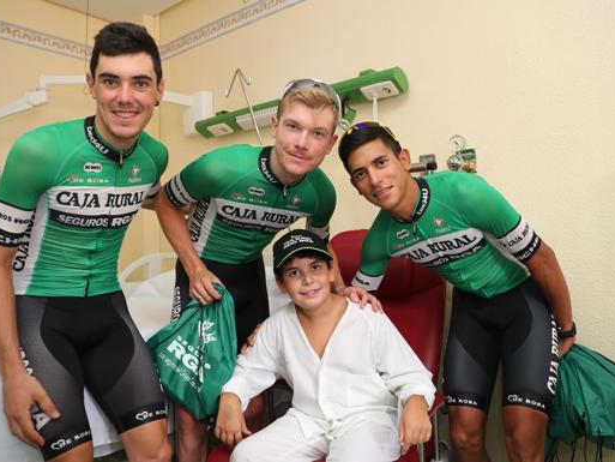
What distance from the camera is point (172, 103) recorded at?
349 cm

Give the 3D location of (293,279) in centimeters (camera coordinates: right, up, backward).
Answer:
(-4, -15, -140)

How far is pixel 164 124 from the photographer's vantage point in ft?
11.8

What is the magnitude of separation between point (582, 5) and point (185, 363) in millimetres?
1898

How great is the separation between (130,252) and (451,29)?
2830 millimetres

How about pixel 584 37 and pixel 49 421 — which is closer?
pixel 49 421

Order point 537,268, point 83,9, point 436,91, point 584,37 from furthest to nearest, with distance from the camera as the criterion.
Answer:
point 83,9
point 436,91
point 584,37
point 537,268

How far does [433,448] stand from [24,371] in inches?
46.9

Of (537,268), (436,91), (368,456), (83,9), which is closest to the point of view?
(368,456)

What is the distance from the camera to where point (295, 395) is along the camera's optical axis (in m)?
1.37

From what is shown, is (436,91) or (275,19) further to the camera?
(275,19)

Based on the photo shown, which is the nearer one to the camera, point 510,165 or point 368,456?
point 368,456

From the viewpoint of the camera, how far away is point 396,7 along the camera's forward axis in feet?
7.30

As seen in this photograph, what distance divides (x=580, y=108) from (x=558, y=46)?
0.26m

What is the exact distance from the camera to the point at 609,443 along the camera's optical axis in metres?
1.43

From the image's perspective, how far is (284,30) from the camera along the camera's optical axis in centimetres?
272

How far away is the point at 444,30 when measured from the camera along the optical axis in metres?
2.07

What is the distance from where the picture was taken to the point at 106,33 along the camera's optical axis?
50.9 inches

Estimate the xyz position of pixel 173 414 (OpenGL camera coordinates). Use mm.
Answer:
(-449, -613, -1540)

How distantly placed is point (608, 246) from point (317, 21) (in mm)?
1817

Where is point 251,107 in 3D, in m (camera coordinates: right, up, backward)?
(-0.32, 0.70, -2.60)

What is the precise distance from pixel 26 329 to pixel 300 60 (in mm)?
2003

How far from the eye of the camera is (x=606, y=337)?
5.62 ft
